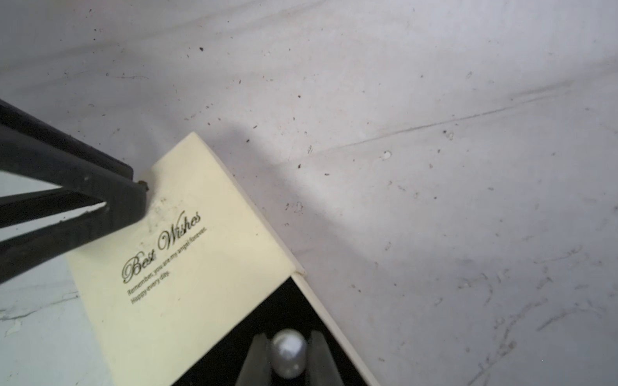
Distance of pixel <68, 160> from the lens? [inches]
3.3
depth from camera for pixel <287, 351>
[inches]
3.4
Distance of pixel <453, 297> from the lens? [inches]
4.8
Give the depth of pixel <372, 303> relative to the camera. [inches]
4.9
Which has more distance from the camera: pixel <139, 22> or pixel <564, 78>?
pixel <139, 22>
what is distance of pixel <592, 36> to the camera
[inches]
6.1
